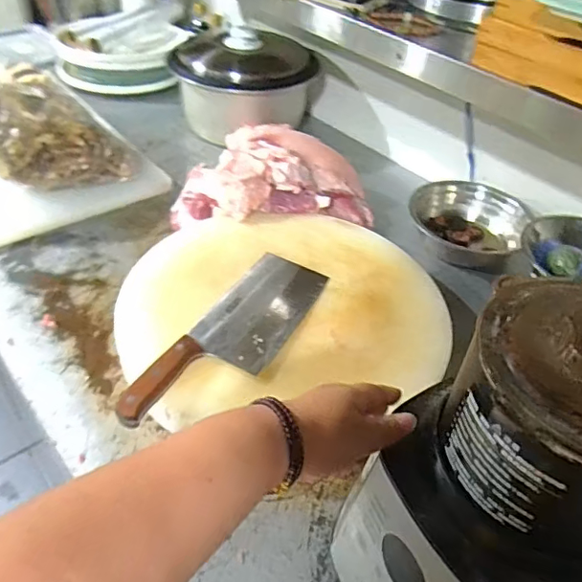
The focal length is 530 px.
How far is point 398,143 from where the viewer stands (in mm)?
1085

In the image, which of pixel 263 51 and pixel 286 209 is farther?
pixel 263 51

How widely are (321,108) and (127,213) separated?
51.2 centimetres

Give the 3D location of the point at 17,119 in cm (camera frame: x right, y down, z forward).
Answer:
(-40.3, -25.3, 78.7)

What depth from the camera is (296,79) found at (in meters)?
1.015

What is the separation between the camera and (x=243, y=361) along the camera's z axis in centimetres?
60.6

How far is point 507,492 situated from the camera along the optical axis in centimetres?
30.3

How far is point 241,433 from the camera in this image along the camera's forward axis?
0.293 meters

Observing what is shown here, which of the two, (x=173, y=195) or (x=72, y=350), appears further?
(x=173, y=195)

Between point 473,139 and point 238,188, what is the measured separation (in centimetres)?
43.0

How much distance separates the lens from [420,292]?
707 millimetres

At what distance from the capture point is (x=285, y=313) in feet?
2.208

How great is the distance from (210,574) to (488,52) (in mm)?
593

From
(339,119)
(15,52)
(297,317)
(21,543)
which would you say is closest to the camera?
(21,543)

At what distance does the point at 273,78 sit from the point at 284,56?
2.15 inches

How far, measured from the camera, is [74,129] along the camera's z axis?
83.4cm

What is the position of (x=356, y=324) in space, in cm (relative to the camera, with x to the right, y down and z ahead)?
(8.2, 4.1, 66.8)

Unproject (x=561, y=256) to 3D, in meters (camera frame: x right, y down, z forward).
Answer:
(0.377, -0.049, 0.745)

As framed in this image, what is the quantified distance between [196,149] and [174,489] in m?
0.905

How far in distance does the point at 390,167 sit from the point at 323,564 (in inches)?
31.63

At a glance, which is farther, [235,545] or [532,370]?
[235,545]

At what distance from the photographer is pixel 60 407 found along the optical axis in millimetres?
615

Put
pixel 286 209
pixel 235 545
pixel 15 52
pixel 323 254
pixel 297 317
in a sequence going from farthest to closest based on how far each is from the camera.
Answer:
pixel 15 52 > pixel 286 209 > pixel 323 254 > pixel 297 317 > pixel 235 545
